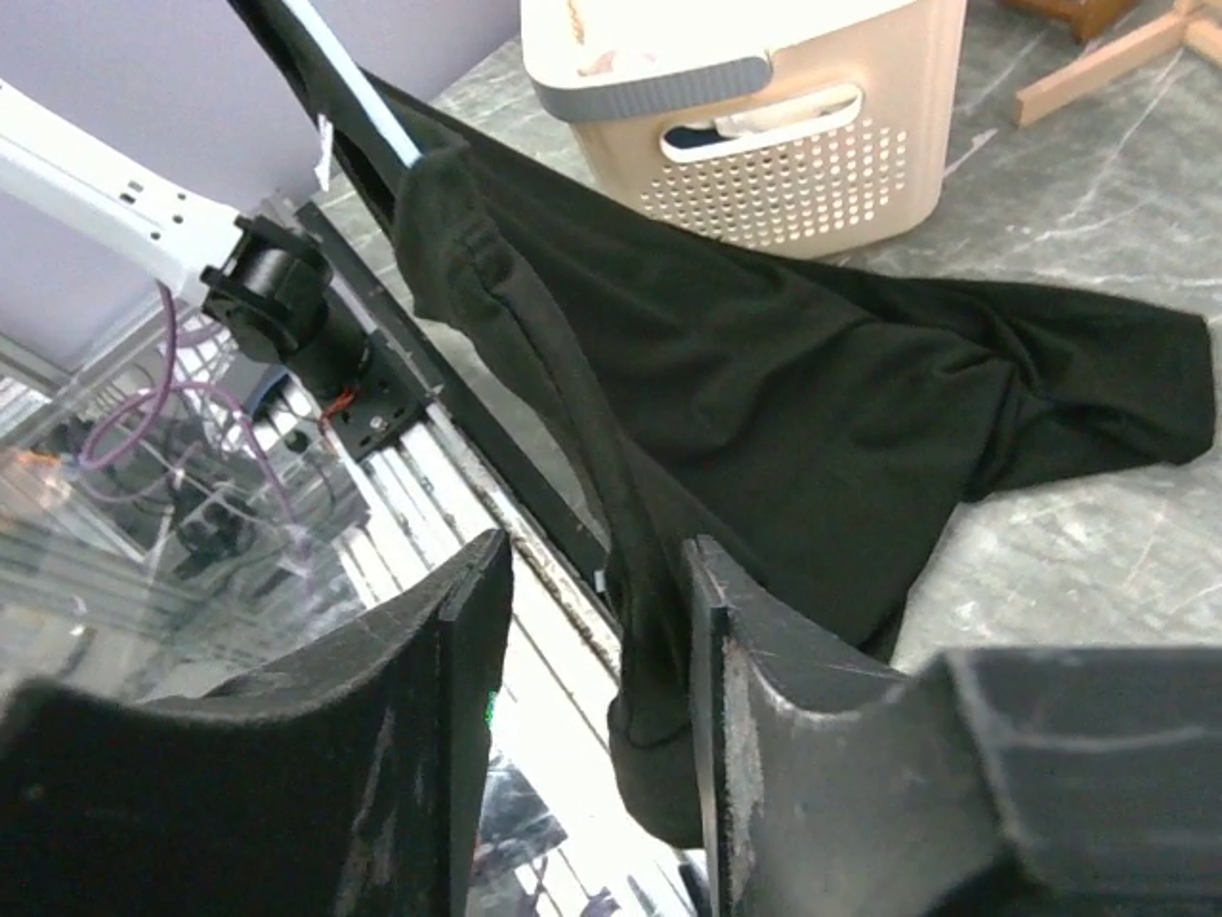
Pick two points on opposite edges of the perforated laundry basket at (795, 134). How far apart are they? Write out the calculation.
Real size ≈ 23.6 cm
Edge pixels: (573, 128), (948, 128)
Apparent size = 948 − 573 = 375 px
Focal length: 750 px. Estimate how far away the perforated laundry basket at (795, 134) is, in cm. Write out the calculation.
Depth = focal length × real size ÷ apparent size = 750 × 23.6 ÷ 375 = 47.2 cm
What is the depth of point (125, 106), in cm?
68.2
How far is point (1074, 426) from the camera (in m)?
0.44
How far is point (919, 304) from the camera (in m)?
0.49
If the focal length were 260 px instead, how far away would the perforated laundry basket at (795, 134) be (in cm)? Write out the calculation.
Depth = focal length × real size ÷ apparent size = 260 × 23.6 ÷ 375 = 16.4 cm
